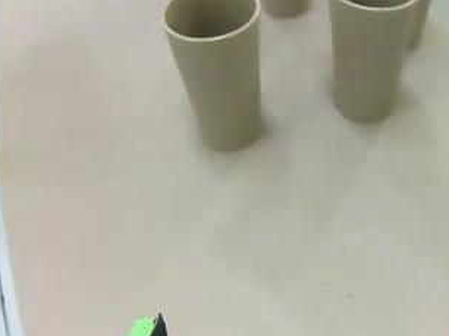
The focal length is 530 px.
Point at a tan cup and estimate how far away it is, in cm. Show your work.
Position in the image: (212, 19)
Edges: (180, 68), (259, 66)
Apparent size = √((259 − 180)² + (68 − 66)²) = 79 px
True size ≈ 7.3 cm
Depth = focal length × true size / apparent size = 530 × 7.3 / 79 = 49.0 cm
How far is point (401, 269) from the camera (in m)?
0.475
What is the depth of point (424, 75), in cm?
61.7
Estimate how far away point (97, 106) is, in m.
0.617
